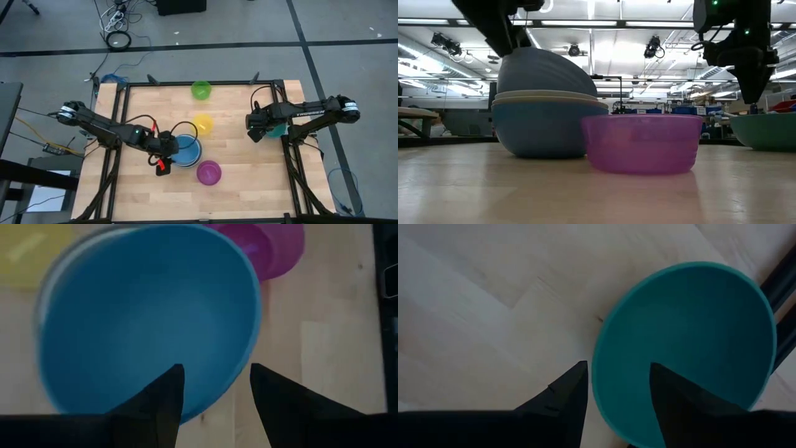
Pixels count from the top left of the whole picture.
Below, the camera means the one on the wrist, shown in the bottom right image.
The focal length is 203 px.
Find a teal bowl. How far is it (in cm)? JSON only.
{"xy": [690, 348], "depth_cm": 20.6}
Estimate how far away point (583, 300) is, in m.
0.198
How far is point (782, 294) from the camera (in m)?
0.216
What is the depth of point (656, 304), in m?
0.192
